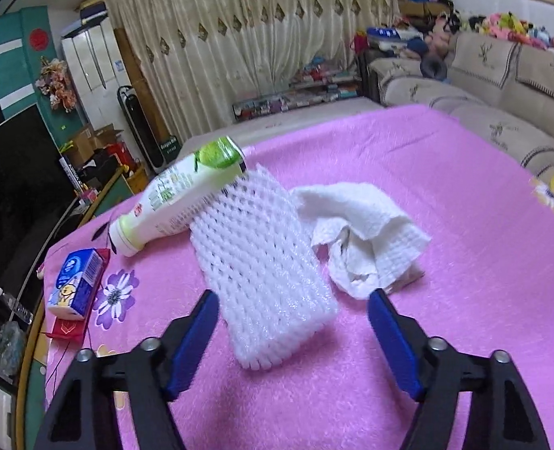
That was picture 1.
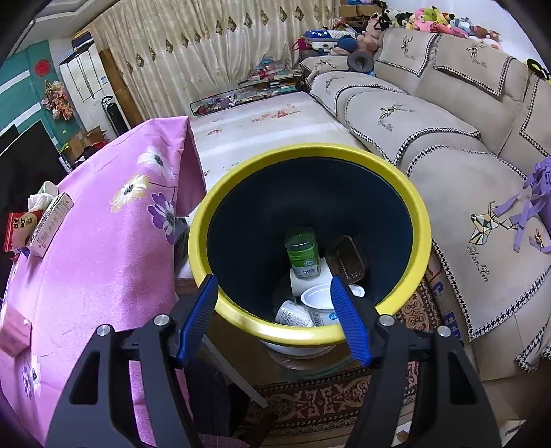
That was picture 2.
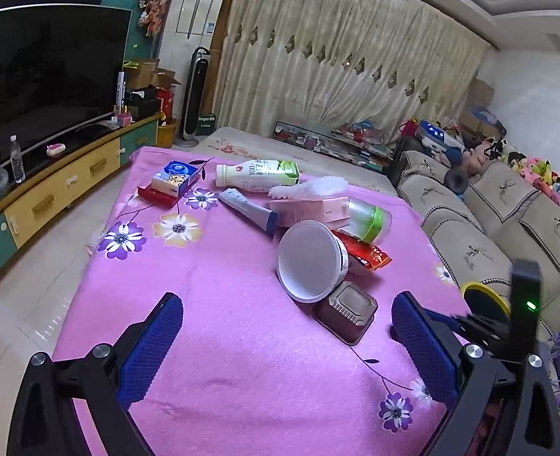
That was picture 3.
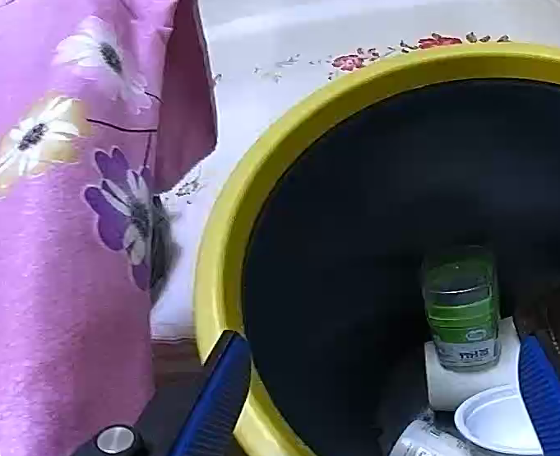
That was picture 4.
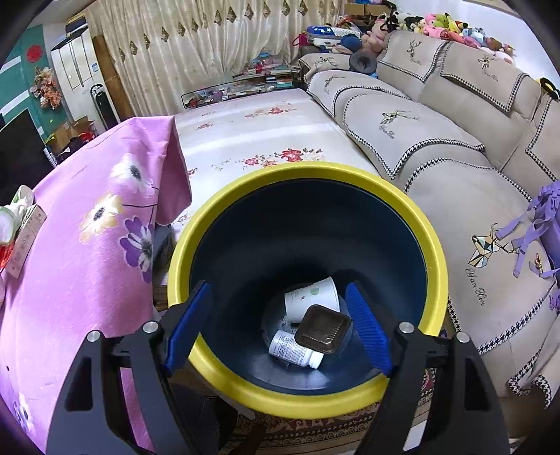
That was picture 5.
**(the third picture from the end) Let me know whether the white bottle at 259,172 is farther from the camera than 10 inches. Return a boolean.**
true

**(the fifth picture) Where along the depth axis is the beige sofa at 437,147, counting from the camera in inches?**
Roughly 22.7 inches.

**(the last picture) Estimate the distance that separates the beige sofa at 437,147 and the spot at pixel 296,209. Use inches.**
27.3 inches or so.

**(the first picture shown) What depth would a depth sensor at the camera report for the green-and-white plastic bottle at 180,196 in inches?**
It's roughly 7.7 inches from the lens.

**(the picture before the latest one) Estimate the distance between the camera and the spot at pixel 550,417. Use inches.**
Its depth is about 3.2 inches.

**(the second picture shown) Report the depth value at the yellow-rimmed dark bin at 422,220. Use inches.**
It's about 6.1 inches away.

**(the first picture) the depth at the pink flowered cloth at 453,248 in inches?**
Somewhere near 5.7 inches.

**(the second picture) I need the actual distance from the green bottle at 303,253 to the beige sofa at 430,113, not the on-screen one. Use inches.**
About 37.3 inches apart.

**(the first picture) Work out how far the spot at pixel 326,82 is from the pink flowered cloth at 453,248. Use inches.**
That's roughly 94.7 inches.

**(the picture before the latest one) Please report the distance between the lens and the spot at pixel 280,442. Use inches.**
The camera is 5.5 inches from the spot at pixel 280,442.

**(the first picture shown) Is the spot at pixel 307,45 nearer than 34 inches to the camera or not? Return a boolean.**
false

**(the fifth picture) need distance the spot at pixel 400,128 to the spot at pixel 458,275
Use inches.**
It comes to 22.9 inches.

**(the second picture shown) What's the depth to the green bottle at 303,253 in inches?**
Roughly 12.7 inches from the viewpoint.

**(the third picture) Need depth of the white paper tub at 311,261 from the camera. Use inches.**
Estimated at 11.9 inches.

